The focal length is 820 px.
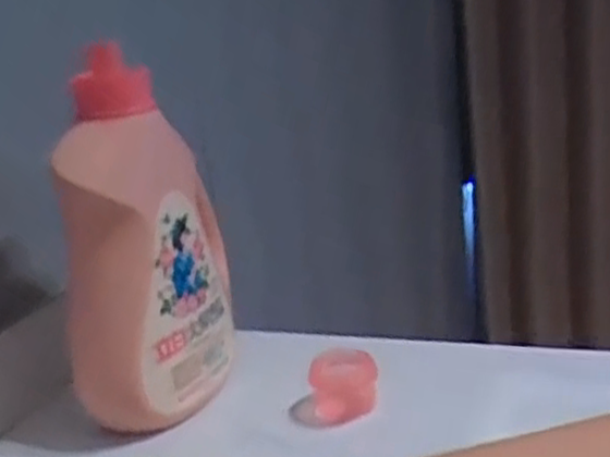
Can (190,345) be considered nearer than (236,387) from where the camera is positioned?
Yes

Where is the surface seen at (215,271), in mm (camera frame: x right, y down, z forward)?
(-60, 29, 544)

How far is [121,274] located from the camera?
1.551ft

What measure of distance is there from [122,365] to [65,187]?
0.359 ft

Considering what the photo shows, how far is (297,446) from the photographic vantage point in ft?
1.591

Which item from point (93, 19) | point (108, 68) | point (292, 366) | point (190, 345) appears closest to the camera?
point (108, 68)

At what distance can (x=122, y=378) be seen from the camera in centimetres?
48.6

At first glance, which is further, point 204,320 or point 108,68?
point 204,320

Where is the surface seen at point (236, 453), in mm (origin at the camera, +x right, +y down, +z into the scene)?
(-41, 135, 494)

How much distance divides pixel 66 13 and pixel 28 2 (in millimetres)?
40

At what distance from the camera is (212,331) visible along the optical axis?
1.749 ft

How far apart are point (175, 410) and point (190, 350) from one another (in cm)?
3.7

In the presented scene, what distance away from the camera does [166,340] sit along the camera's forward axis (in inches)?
19.51

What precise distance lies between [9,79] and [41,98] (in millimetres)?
37

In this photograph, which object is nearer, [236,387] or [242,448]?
[242,448]

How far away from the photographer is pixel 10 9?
0.601 m

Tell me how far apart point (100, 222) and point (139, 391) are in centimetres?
10.5

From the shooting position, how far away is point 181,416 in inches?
19.93

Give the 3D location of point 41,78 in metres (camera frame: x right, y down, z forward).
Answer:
(-0.199, -0.113, 0.622)

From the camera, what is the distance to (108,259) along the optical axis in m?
0.466

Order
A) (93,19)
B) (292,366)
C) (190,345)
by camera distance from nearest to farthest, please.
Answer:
(190,345), (93,19), (292,366)

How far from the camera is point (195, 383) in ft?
1.695

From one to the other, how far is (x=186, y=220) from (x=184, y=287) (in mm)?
42
